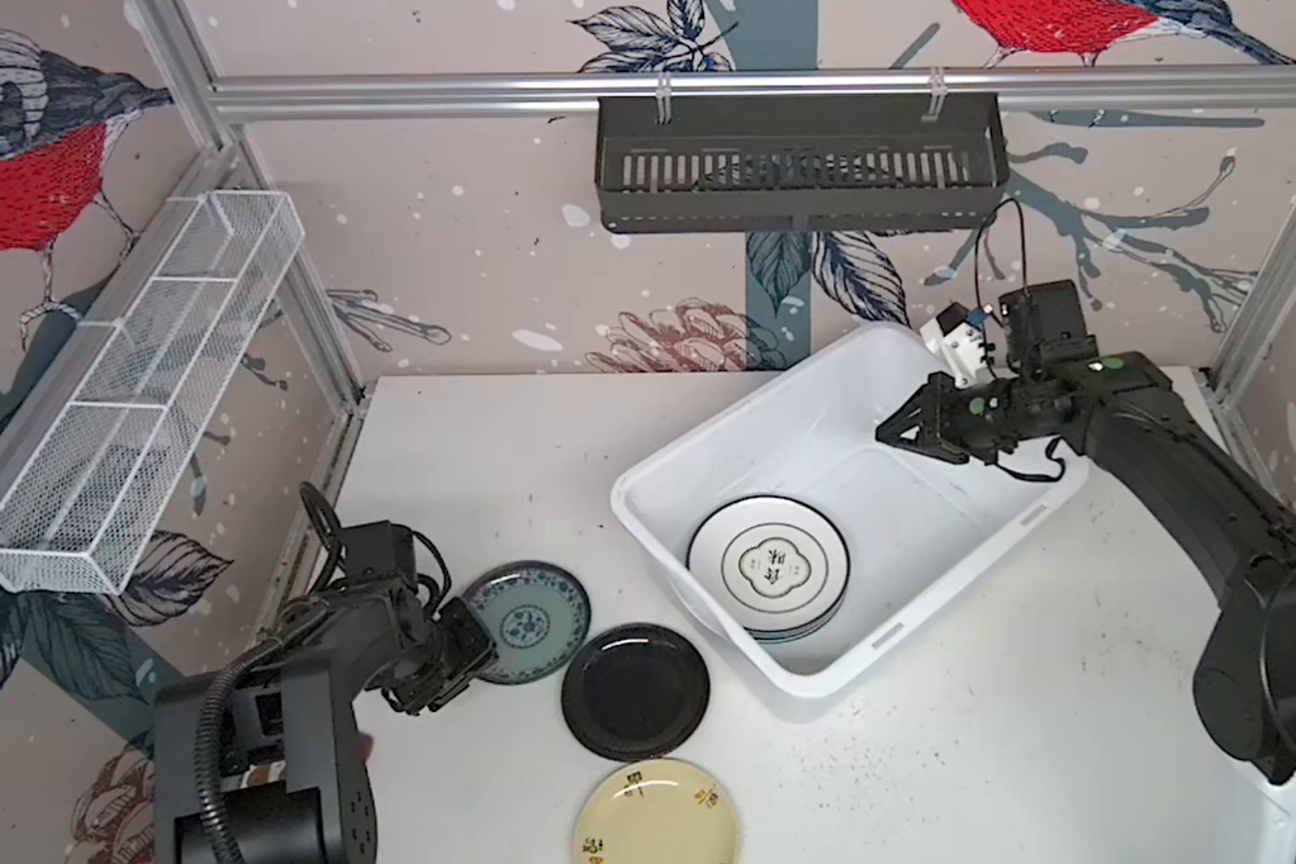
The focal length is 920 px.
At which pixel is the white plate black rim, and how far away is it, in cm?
(779, 565), 102.3 cm
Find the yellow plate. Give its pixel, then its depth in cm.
(655, 840), 85.1 cm
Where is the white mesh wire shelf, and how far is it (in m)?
(82, 511), 0.715 m
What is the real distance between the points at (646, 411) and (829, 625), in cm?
41.6
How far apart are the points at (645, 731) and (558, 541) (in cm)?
27.3
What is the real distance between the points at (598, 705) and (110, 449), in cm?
48.6
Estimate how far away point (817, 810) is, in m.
0.873
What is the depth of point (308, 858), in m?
0.467
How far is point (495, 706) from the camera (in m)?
0.933
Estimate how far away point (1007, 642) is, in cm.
99.2
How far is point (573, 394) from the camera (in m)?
1.244
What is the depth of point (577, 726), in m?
0.912
